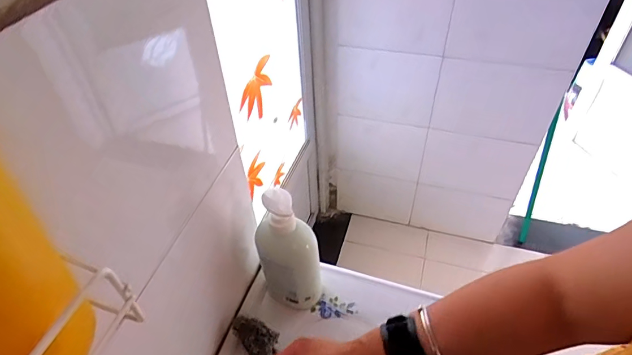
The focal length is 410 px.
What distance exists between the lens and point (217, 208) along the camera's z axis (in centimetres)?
53.6

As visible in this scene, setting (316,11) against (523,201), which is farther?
(523,201)

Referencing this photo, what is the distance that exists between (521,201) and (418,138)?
59.0cm

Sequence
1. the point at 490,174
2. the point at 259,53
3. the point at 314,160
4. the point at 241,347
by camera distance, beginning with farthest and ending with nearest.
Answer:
the point at 314,160, the point at 490,174, the point at 259,53, the point at 241,347

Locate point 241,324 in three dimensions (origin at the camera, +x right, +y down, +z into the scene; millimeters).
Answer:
(-103, 205, 569)

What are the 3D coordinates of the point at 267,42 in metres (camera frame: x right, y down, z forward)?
(-0.124, -0.347, 1.051)

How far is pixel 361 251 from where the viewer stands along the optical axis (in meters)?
1.567

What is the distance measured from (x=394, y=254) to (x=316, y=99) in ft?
2.180

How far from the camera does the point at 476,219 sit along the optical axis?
4.962 ft

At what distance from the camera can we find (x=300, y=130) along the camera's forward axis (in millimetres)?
1331

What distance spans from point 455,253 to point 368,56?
0.790m

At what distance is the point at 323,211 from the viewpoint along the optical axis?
5.477 ft

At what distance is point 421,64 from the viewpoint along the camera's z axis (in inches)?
47.40

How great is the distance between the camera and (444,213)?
153.8cm

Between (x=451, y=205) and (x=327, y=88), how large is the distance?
62.4cm

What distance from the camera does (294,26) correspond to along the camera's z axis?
106.3cm

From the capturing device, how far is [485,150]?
4.197 ft

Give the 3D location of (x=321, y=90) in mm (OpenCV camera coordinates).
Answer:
(17, -277, 1306)

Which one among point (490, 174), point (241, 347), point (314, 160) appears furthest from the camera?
point (314, 160)

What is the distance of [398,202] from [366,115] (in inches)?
16.57

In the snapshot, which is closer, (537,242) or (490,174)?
(490,174)

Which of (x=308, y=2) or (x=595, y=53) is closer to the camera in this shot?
(x=308, y=2)

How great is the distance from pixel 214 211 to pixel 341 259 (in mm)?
1091
